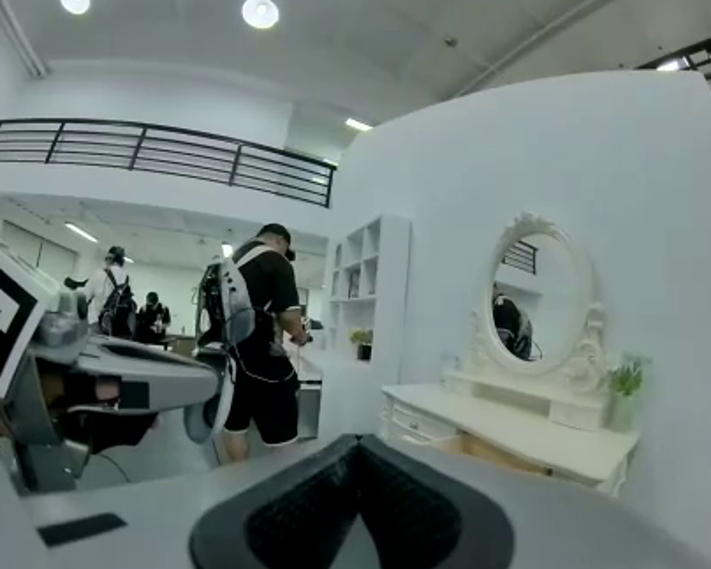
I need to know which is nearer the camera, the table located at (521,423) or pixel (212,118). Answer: the table located at (521,423)
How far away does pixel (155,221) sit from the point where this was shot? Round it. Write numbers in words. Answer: three hundred fifty-six centimetres
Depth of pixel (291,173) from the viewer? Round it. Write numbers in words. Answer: four hundred centimetres
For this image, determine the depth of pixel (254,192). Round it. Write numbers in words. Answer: three hundred sixty-four centimetres
